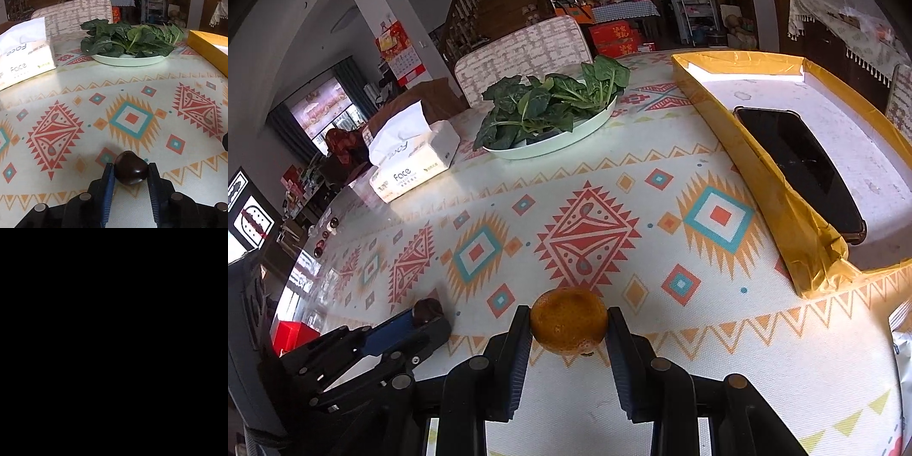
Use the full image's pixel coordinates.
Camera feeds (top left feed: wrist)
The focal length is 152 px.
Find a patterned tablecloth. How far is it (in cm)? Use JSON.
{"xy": [57, 109], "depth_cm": 18.1}
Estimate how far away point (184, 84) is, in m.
0.222
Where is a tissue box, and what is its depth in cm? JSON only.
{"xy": [20, 57], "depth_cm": 19.5}
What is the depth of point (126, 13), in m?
2.561
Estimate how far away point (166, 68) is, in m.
0.252
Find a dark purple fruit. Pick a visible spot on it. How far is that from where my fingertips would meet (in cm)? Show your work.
Where the fingertips would meet: at (131, 167), depth ≈ 13.1 cm
Dark purple fruit: at (131, 167), depth ≈ 11.2 cm
Ahead = object depth − fingertip depth = 11.2 − 13.1 = -1.9 cm
Right of the fingertips ≈ 0.0 cm
Down from the fingertips ≈ -0.5 cm
Total distance = √(ahead² + right² + down²) = √((-1.9)² + 0.0² + (-0.5)²) = 2.0 cm
